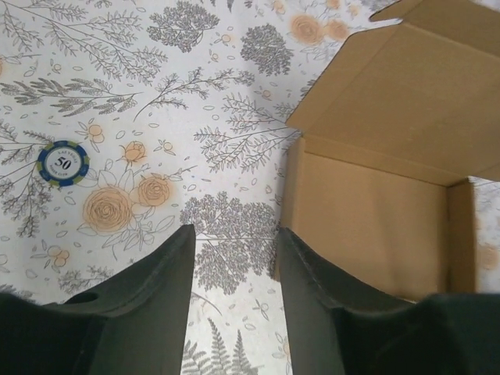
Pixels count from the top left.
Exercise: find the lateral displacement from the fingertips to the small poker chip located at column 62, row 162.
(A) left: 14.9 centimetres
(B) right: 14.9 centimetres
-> A
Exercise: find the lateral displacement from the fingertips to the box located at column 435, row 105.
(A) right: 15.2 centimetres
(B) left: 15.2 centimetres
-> A
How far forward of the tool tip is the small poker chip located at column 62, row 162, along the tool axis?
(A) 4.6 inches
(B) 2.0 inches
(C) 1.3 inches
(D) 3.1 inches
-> A
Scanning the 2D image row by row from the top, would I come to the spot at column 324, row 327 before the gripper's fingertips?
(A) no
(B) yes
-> A
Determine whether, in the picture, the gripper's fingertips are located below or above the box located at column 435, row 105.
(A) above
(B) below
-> B
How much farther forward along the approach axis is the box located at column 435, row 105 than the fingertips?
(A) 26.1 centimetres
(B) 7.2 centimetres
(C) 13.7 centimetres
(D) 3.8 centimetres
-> C
